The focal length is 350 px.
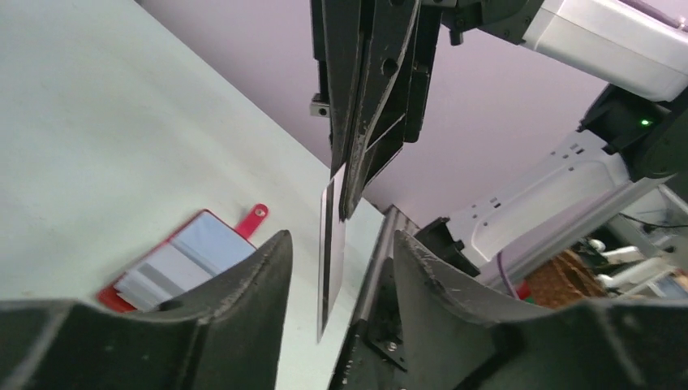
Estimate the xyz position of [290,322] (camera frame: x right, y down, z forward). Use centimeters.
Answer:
(-6.1, 13.9, 38.3)

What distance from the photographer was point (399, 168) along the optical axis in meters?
0.77

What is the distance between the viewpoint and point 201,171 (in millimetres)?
462

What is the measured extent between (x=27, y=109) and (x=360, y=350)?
0.45m

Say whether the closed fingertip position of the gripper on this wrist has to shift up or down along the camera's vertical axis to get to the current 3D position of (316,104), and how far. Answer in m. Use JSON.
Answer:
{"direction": "up", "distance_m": 0.081}

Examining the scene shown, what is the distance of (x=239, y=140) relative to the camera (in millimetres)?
581

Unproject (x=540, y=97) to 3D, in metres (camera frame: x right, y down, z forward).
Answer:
(0.367, -0.186, 0.652)

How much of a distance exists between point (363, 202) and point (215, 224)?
1.243 ft

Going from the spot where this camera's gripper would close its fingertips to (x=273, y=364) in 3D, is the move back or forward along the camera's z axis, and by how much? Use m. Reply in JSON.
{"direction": "back", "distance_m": 0.040}

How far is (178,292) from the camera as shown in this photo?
11.97 inches

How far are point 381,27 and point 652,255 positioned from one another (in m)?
1.00

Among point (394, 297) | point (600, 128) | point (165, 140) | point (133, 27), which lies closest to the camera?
point (600, 128)

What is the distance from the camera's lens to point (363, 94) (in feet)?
0.60

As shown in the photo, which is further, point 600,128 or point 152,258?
point 600,128

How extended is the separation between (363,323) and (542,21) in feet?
1.23

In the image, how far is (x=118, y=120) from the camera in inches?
16.92

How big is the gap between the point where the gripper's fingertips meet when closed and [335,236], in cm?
2.6

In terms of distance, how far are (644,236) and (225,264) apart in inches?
37.61

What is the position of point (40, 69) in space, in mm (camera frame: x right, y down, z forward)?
(-359, -149, 406)

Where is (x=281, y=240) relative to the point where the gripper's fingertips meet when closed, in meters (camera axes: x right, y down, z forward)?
(-0.022, -0.002, -0.019)

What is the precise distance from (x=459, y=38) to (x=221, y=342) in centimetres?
26.6

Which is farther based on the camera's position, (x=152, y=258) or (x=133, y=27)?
(x=133, y=27)

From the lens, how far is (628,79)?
1.009ft

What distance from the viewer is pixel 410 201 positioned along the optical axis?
79.6cm

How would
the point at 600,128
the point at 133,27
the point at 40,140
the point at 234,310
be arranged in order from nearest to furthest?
the point at 234,310, the point at 40,140, the point at 600,128, the point at 133,27

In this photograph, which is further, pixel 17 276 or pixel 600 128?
pixel 600 128

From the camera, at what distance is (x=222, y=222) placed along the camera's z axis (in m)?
0.41
